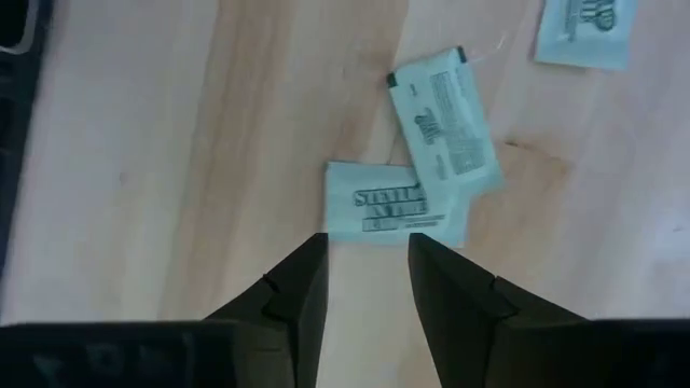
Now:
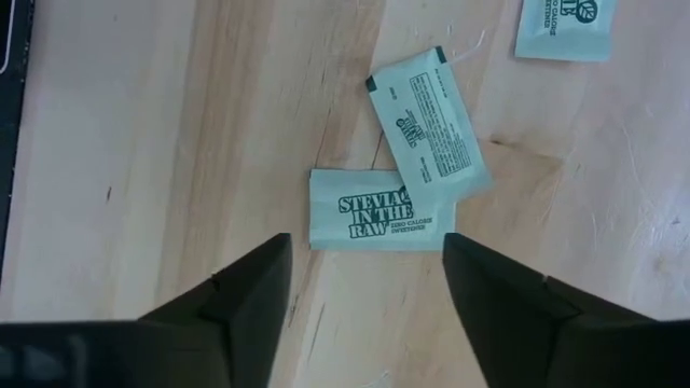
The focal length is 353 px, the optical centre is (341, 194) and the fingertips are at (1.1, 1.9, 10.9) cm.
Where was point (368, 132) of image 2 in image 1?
[386, 127]
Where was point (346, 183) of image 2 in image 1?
[362, 177]
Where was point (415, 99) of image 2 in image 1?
[434, 97]
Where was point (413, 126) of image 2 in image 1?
[431, 124]
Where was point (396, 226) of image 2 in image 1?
[409, 221]
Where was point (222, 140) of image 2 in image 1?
[240, 130]
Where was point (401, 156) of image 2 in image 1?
[418, 153]
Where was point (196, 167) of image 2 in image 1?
[213, 157]
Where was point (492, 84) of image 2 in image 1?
[510, 86]
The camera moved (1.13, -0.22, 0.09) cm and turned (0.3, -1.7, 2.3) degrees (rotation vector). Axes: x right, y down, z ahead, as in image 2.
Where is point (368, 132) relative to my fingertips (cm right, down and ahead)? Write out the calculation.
Same point in image 1: (386, 127)
Lens distortion: small
Without the rotation = (386, 127) rotated by (-0.3, 1.7, -2.3) degrees = (394, 127)
Parallax in x = 394 - 368 = 26 px
Pixels from centre = 394 - 341 = 53 px
Depth = (focal length * move right - pixels from centre * move ahead) / parallax = (353 * 1.13 - 53 * 0.09) / 26 = (398.89 - 4.77) / 26 = 394.12 / 26 = 15.2 cm
Right of the camera = (x - centre x) * depth / focal length = (368 - 341) * 15.2 / 353 = 1.2 cm
Down from the camera = (y - centre y) * depth / focal length = (132 - 194) * 15.2 / 353 = -2.7 cm
Offset = (right, down, depth) - fingertips = (1.2, -2.7, 15.2) - (1.1, 1.9, 10.9) = (0.1, -4.6, 4.3) cm
Would the fingertips close on that exact spot? no
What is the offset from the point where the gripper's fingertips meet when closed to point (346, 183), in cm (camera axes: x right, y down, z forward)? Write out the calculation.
Same point in image 1: (362, 177)
Lens distortion: small
Without the rotation = (362, 177) rotated by (-0.3, 1.7, -2.3) degrees = (372, 178)
Parallax in x = 372 - 346 = 26 px
Pixels from centre = 372 - 341 = 31 px
Depth = (focal length * move right - pixels from centre * move ahead) / parallax = (353 * 1.13 - 31 * 0.09) / 26 = (398.89 - 2.79) / 26 = 396.1 / 26 = 15.2 cm
Right of the camera = (x - centre x) * depth / focal length = (346 - 341) * 15.2 / 353 = 0.2 cm
Down from the camera = (y - centre y) * depth / focal length = (183 - 194) * 15.2 / 353 = -0.5 cm
Offset = (right, down, depth) - fingertips = (0.2, -0.5, 15.2) - (1.1, 1.9, 10.9) = (-0.9, -2.4, 4.3) cm
Would the fingertips close on that exact spot? no
